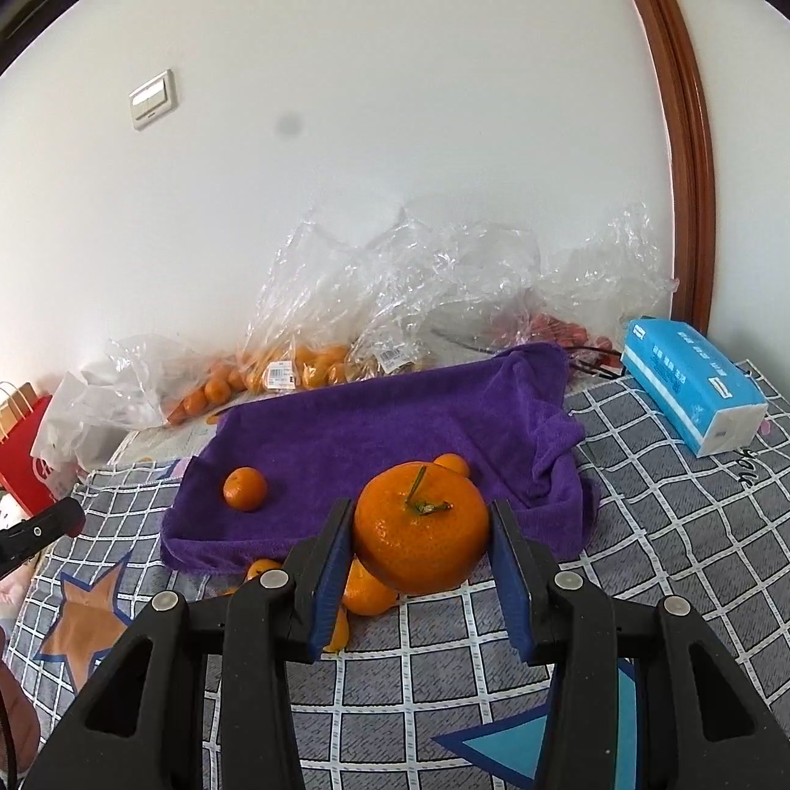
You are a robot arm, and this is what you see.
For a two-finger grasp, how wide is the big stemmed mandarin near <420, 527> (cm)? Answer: 4.0 cm, roughly.
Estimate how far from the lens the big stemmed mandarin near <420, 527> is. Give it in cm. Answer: I'd estimate 10.0 cm.
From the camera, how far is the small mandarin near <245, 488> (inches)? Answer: That's 11.8 in.
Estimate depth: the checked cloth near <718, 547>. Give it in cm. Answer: Roughly 19.2 cm.
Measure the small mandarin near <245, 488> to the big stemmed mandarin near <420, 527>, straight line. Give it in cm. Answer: Straight line: 25.4 cm.
